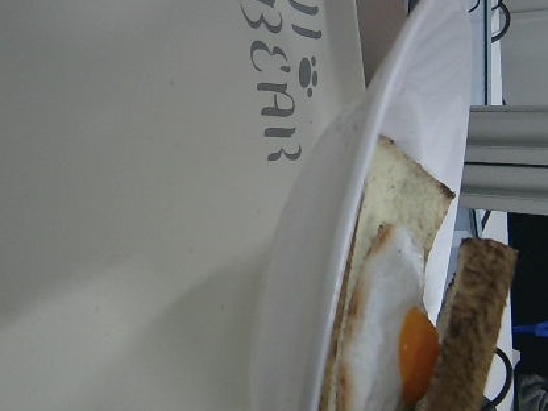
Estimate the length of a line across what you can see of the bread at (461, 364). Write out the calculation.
Actual size ≈ 1.2 cm
Endpoints: (436, 358), (488, 372)
Apparent size = √((488 - 436)² + (372 - 358)²) = 54 px
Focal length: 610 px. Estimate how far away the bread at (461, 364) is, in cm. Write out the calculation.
Distance from the camera = focal length × actual size / apparent size = 610 × 1.2 / 54 = 13.6 cm
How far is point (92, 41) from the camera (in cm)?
19.5
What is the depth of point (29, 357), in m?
0.18
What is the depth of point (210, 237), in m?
0.25
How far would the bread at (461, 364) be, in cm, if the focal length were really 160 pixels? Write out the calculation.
Distance from the camera = focal length × actual size / apparent size = 160 × 1.2 / 54 = 3.6 cm
